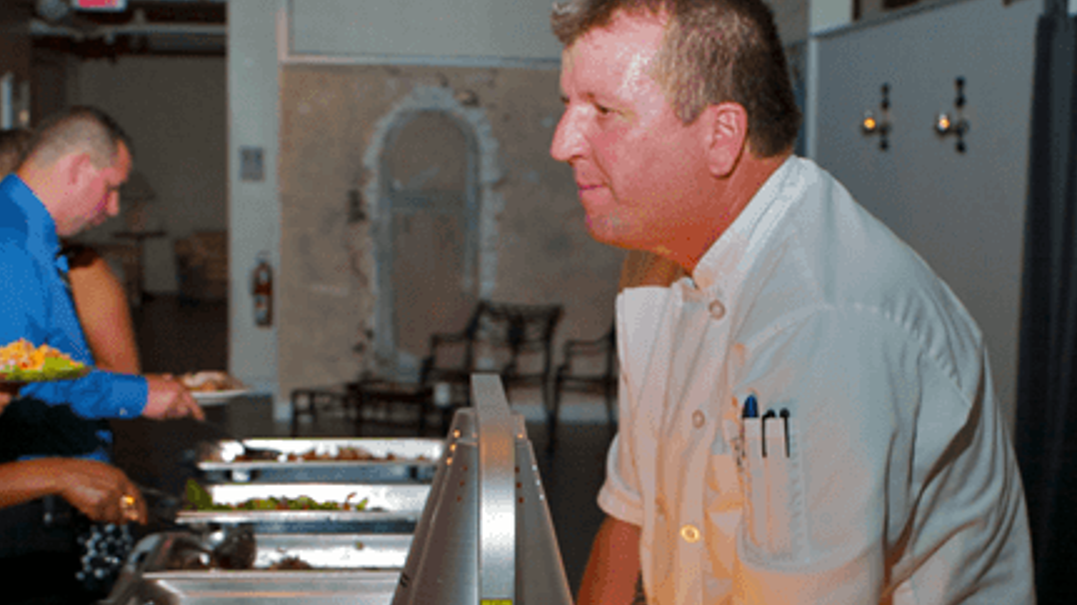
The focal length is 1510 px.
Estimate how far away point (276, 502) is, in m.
2.893
